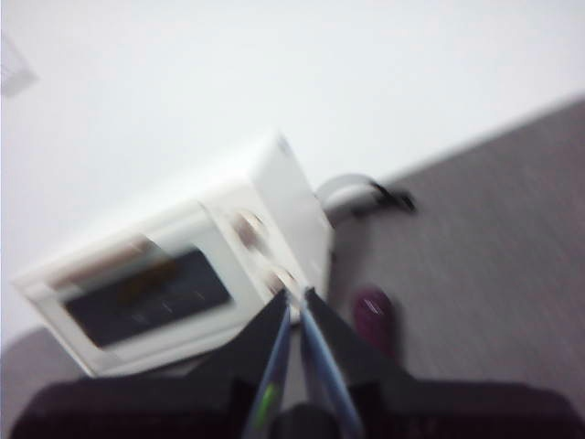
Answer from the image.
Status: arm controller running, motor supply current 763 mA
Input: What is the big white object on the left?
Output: a toy microwave or oven
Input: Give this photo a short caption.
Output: Gripper near a purple object and white appliance
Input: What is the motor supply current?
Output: 763 mA
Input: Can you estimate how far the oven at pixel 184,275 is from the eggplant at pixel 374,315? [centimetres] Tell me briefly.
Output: Looks like 22.5 cm.
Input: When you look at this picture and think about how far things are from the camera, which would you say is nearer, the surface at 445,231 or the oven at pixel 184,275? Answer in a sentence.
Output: The nearer one is the oven at pixel 184,275.
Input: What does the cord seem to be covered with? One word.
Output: Plastic
